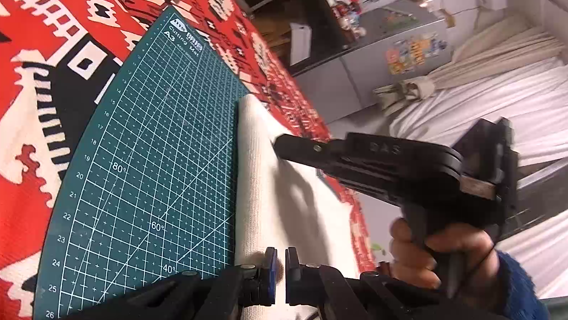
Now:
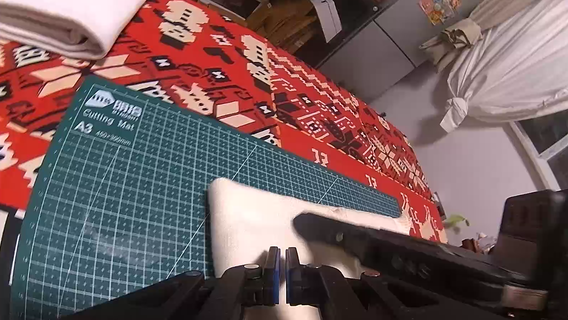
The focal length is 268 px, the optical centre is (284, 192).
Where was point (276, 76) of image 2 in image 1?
[270, 71]
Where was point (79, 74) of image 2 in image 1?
[163, 0]
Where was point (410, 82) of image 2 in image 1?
[355, 120]
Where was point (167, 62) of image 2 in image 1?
[213, 26]
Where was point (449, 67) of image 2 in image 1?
[395, 115]
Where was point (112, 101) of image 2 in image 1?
[185, 30]
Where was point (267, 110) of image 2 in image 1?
[265, 90]
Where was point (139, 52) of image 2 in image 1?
[197, 9]
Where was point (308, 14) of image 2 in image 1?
[283, 35]
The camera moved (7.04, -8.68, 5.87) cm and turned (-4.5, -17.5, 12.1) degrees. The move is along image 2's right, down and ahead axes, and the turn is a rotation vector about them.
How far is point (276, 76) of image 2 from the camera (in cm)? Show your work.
In image 1: (270, 71)
Lens distortion: too large to triangulate
Depth by eye: about 36.0 cm
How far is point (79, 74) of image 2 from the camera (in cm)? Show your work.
In image 1: (163, 0)
Lens distortion: too large to triangulate
Depth by eye: about 15.3 cm
